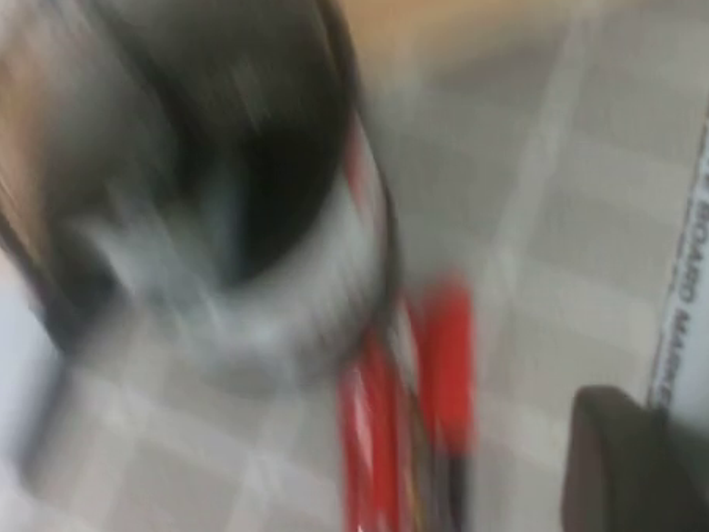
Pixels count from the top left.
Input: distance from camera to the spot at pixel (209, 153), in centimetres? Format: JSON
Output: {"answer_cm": 22.4}
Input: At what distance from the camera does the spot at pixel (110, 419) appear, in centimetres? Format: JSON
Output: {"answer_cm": 31.5}
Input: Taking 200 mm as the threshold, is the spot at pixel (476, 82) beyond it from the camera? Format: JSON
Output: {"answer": true}
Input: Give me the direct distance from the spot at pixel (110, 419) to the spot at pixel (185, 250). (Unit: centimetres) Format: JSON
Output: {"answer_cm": 12.0}
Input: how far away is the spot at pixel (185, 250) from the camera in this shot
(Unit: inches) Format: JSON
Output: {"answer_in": 8.6}
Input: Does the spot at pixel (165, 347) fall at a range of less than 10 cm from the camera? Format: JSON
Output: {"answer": false}
